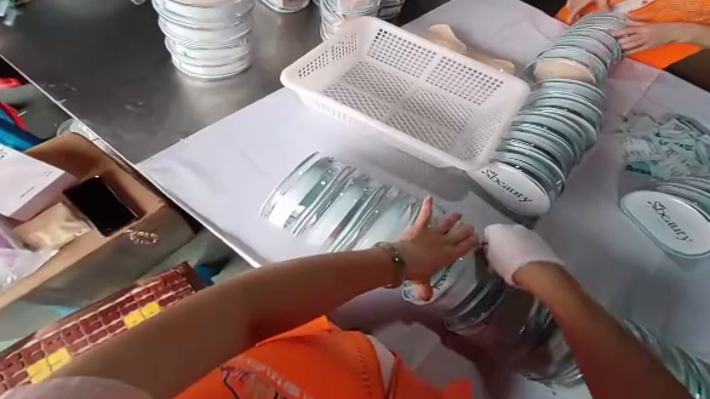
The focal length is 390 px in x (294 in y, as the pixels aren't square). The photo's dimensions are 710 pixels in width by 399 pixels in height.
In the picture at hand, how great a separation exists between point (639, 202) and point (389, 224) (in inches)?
21.18

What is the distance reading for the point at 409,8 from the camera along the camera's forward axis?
986mm

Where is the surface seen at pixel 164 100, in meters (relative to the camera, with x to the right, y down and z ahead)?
(-0.376, -0.255, 0.717)

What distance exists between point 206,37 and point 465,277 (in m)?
0.667

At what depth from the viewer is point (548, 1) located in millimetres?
2092

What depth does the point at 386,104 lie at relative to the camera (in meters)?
0.777

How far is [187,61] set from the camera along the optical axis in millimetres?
700

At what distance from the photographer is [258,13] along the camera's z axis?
894mm

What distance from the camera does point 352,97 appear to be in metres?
0.771

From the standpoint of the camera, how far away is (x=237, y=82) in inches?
31.84

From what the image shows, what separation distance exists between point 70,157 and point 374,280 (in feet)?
2.997

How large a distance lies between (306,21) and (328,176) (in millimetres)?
698

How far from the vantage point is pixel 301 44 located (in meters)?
0.979

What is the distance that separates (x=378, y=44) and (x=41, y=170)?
81.1 centimetres

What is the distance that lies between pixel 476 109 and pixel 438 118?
9.2 centimetres

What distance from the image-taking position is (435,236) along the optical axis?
52.7 cm

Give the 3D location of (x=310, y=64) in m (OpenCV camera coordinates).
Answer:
(-0.087, -0.337, 0.680)

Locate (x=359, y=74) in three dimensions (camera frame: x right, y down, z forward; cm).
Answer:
(1.0, -36.2, 79.7)
